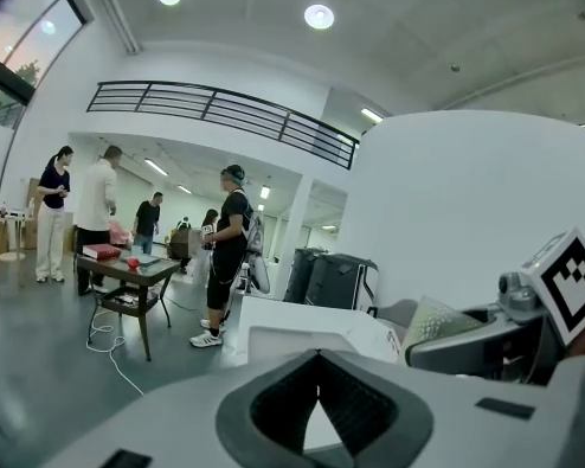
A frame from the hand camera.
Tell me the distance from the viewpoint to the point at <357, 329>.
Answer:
About 65.6 cm from the camera.
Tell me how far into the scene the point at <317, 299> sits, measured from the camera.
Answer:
The point at <317, 299> sits about 171.1 cm away.
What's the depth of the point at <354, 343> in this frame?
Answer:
It's 53.6 cm away.
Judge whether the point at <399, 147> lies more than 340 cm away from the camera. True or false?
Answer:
false
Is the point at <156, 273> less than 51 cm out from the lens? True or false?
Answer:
false
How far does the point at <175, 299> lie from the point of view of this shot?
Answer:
About 219.3 cm from the camera.
